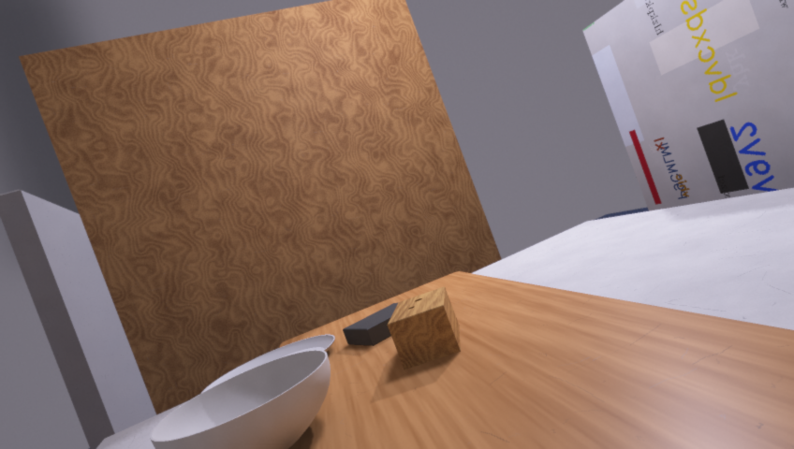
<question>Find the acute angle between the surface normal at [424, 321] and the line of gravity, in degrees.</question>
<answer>90</answer>
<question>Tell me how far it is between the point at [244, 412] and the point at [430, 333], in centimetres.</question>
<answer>13.8</answer>
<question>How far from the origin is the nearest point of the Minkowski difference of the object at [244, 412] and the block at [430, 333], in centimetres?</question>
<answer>4.8</answer>
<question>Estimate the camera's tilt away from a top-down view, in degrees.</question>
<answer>89</answer>
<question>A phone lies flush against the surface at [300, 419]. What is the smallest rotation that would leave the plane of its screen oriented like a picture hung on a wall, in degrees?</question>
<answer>38</answer>
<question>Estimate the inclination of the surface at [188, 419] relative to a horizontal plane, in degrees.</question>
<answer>73</answer>
